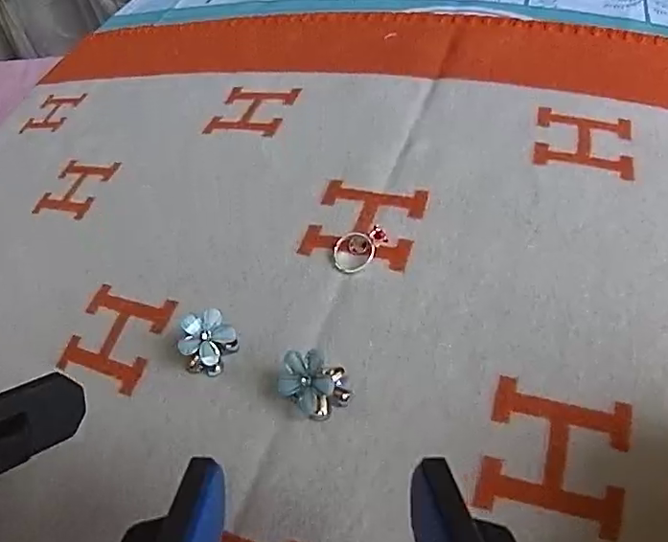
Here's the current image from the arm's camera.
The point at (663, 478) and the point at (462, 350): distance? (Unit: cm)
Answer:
It's about 7.9 cm.
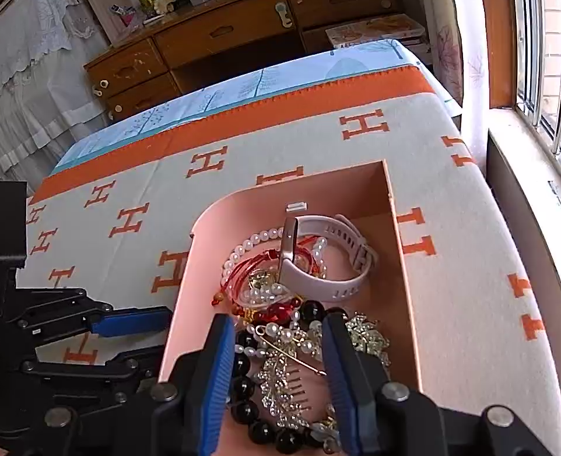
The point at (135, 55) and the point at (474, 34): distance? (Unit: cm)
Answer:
It's about 111.5 cm.
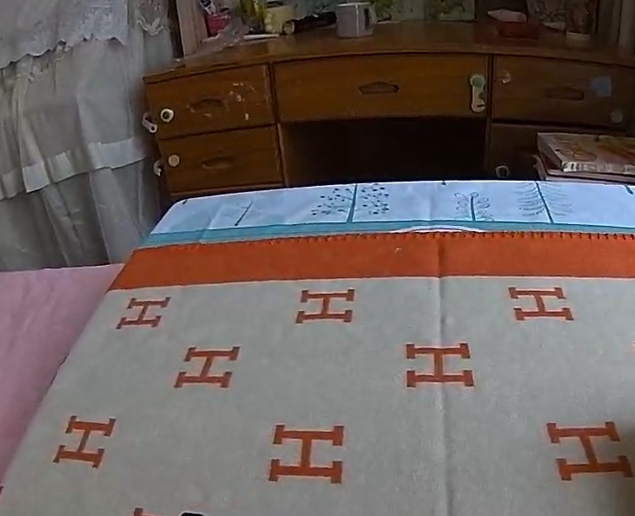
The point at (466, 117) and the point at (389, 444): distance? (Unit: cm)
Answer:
It's about 101.4 cm.
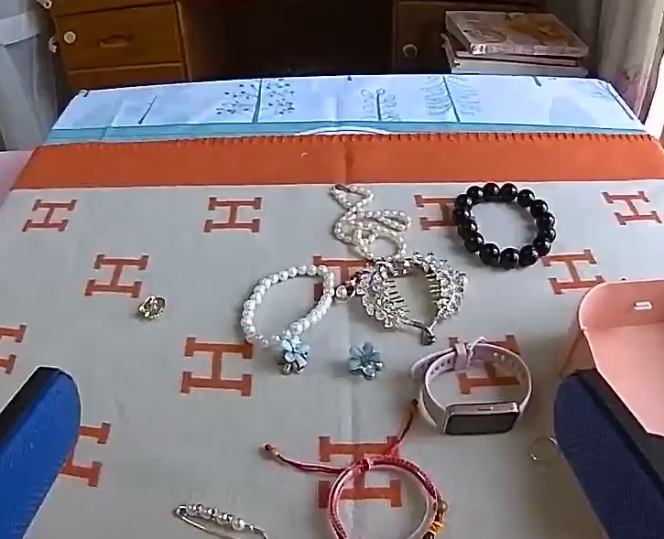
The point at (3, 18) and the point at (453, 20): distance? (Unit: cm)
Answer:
It's about 105.5 cm.
